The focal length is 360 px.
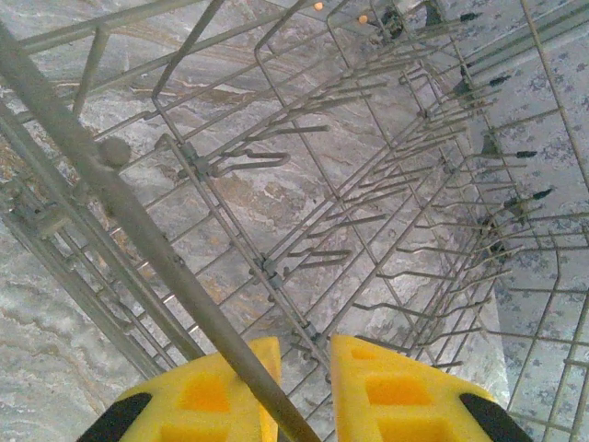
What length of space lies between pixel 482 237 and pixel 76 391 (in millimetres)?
565

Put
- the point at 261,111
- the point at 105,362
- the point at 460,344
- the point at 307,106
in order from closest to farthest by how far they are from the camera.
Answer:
the point at 105,362, the point at 261,111, the point at 307,106, the point at 460,344

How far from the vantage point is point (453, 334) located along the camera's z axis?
0.50 m

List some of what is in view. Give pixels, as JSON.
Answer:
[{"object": "thick rim rail", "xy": [120, 199]}]

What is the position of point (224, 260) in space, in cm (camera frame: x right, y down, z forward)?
(-6.7, 3.5, 32.4)

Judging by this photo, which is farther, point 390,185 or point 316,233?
point 390,185

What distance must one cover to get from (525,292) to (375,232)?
36.1 cm

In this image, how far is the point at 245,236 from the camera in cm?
33.8

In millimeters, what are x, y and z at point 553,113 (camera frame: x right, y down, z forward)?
(403, -170, 565)

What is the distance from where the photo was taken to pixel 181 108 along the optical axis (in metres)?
0.32

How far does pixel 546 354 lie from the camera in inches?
23.32

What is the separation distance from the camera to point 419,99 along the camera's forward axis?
20.21 inches

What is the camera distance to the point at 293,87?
0.40 m

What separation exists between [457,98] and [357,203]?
30.3 cm

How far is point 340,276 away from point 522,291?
413 millimetres

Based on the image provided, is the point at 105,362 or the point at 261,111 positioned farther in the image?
the point at 261,111

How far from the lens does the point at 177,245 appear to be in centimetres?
30.2

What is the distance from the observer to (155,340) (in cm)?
28.0
